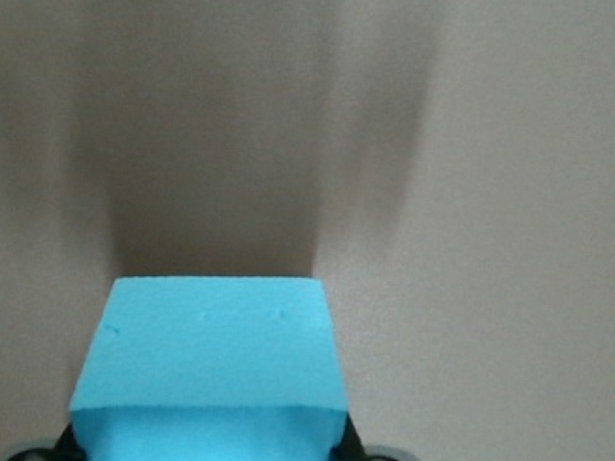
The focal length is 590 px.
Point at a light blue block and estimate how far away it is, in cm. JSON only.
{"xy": [208, 402], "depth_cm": 12.2}
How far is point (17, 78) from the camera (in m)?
0.173
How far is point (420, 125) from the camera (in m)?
0.176
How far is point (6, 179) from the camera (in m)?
0.182
